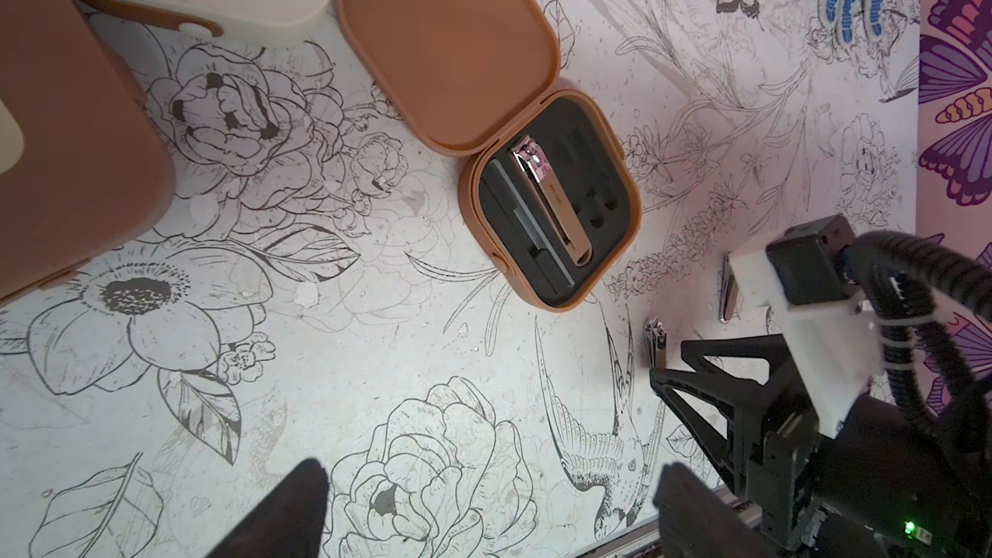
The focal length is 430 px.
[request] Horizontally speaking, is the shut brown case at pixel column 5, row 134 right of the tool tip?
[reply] No.
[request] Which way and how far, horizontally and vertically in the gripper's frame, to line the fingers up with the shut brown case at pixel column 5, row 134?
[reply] 6.5 inches to the left, 2.1 inches up.
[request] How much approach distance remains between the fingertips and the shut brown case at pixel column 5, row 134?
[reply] About 3.2 inches.
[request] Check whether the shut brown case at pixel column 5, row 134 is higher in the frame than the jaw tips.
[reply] Yes.
